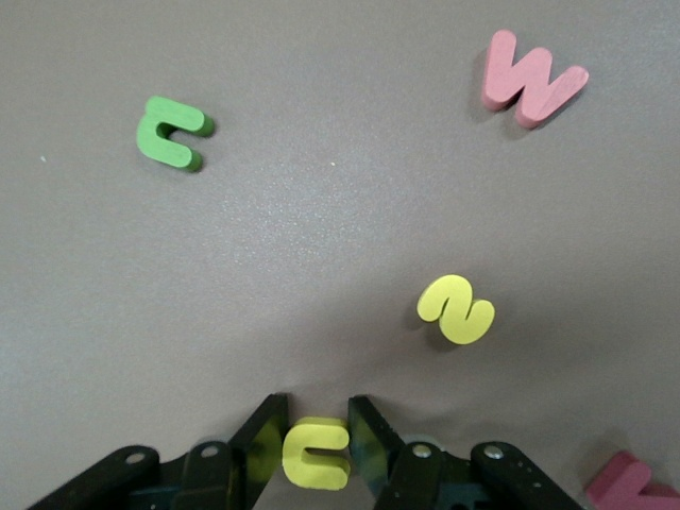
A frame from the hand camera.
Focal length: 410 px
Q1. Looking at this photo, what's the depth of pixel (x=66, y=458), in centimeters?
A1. That's 16.4 cm.

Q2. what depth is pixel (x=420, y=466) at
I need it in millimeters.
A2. Its depth is about 104 mm.

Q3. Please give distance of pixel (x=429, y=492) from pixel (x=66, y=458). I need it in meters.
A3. That's roughly 0.151 m.

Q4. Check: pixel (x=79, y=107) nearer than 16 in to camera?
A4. yes

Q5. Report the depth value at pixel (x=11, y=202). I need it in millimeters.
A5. The camera is 168 mm from pixel (x=11, y=202).

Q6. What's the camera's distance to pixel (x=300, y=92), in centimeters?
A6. 15.6 cm.

